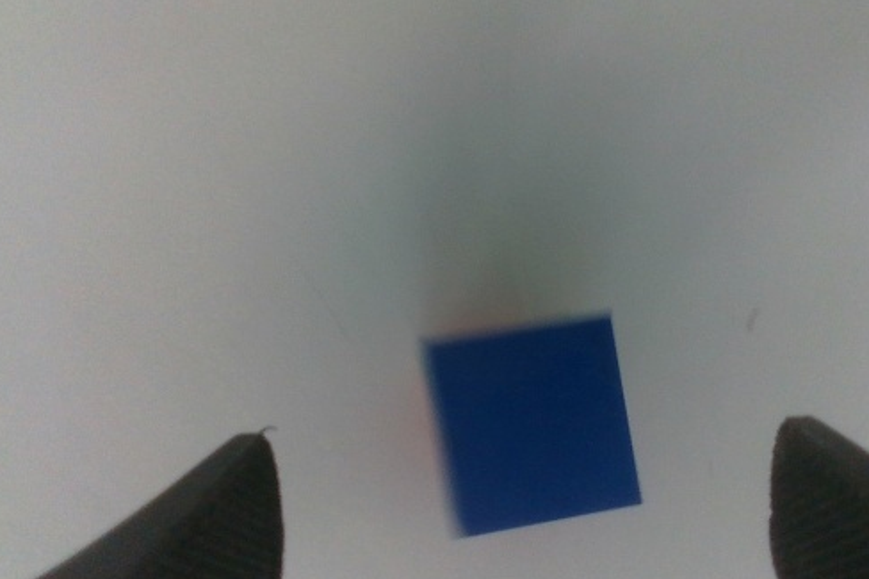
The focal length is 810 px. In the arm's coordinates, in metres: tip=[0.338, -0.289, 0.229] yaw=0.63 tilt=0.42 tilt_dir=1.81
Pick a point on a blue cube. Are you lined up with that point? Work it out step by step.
Blue cube: pixel (533, 419)
Going straight down, the gripper lands at: (432, 369)
Error right in the image ≈ 0.021 m
Error up in the image ≈ -0.005 m
Image right, in the arm's axes = (cos(yaw), sin(yaw)) = (cos(0.63), sin(0.63)) = (0.808, 0.589)
Image up, in the arm's axes = (-sin(yaw), cos(yaw)) = (-0.589, 0.808)
Move = error right · image right + error up · image up = 0.021 · (0.808, 0.589) + (-0.005) · (-0.589, 0.808) = (0.020, 0.008) m
Goal = tip + move = (0.338, -0.289) + (0.020, 0.008) = (0.358, -0.281) m
Length of the move = √(0.020² + 0.008²) = 0.022 m
Lined up (within 0.02 m)? 0.022 ≥ 0.02, so no
